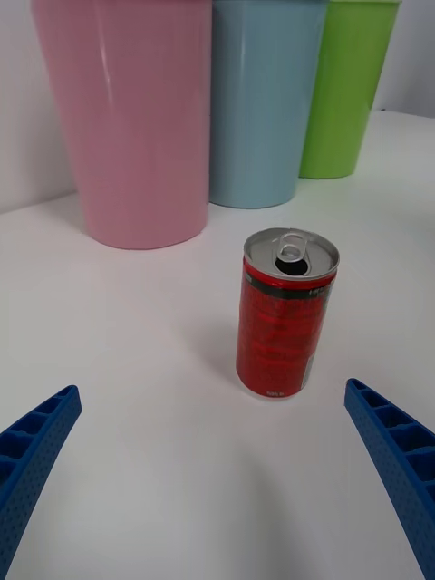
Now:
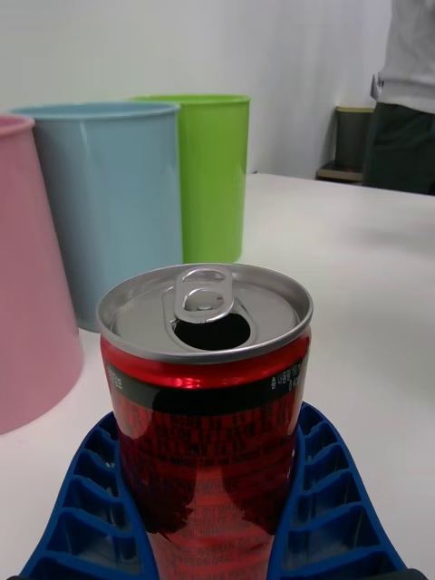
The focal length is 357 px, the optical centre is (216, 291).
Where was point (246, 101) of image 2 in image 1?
[396, 3]
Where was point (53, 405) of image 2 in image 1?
[182, 243]
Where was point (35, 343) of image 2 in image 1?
[181, 184]
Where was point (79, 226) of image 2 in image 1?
[224, 103]
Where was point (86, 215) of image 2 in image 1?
[232, 93]
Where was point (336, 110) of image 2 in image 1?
out of view
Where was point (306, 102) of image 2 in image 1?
out of view
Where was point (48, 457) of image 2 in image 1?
[177, 270]
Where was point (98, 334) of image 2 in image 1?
[217, 209]
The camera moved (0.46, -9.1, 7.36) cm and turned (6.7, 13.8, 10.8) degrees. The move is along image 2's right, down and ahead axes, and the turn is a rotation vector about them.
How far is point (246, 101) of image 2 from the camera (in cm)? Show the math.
In image 1: (396, 3)
Lens distortion: small
With the camera's turn undone = (396, 3) rotated by (-6.7, -13.8, -10.8) degrees = (245, 65)
Parallax in y = 65 - 101 = -36 px
Pixels from centre = 65 - 291 = -226 px
Depth = (focal length × move down - pixels from centre × move ahead) / parallax = (357 × (-9.1) - (-226) × 7.36) / (-36) = (-3248.7 - (-1663.36)) / (-36) = -1585.34 / (-36) = 44.0 cm
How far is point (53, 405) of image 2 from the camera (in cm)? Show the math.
In image 1: (182, 243)
Lens distortion: small
With the camera's turn undone = (182, 243) rotated by (-6.7, -13.8, -10.8) degrees = (87, 299)
Parallax in y = 299 - 405 = -106 px
Pixels from centre = 299 - 291 = 8 px
Depth = (focal length × move down - pixels from centre × move ahead) / parallax = (357 × (-9.1) - 8 × 7.36) / (-106) = (-3248.7 - 58.88) / (-106) = -3307.58 / (-106) = 31.2 cm
